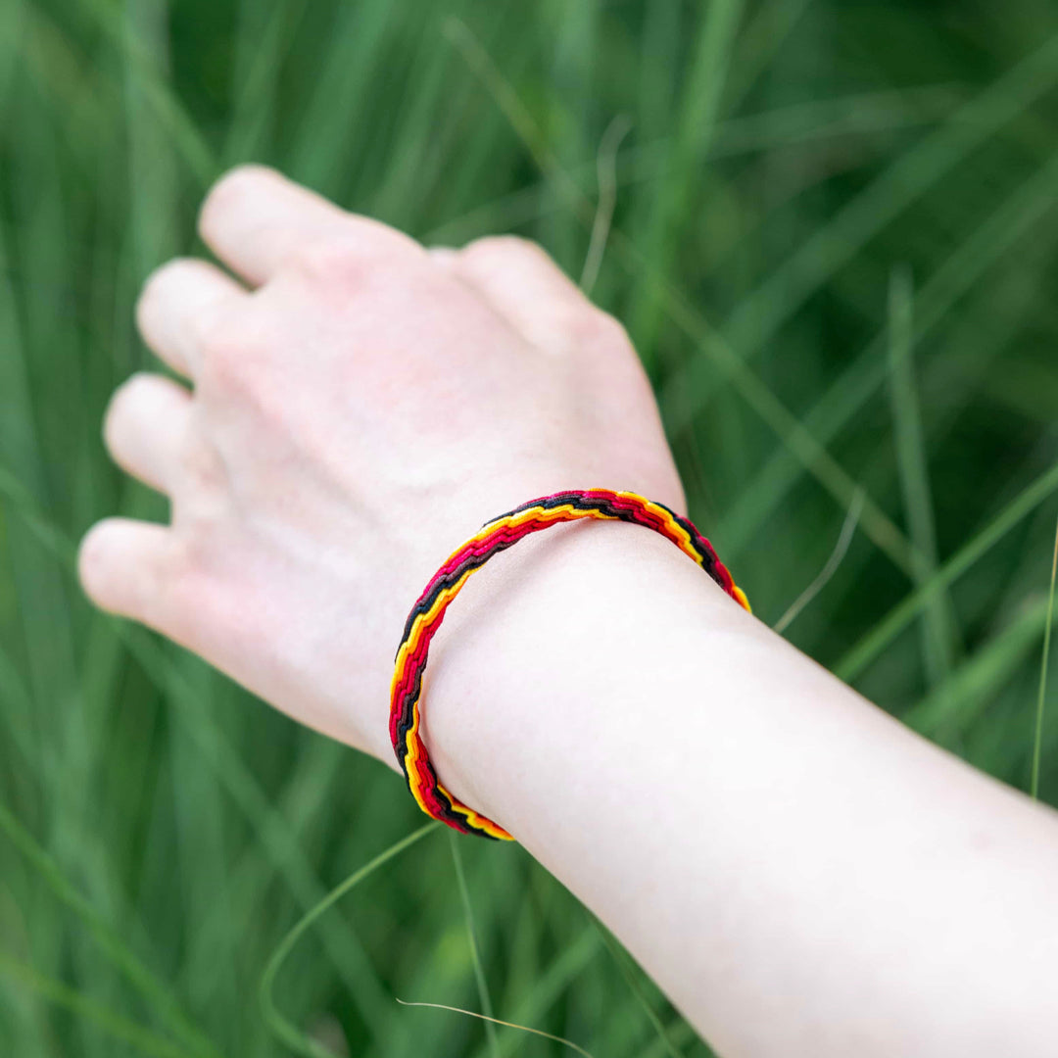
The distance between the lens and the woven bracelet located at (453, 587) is 11 in.
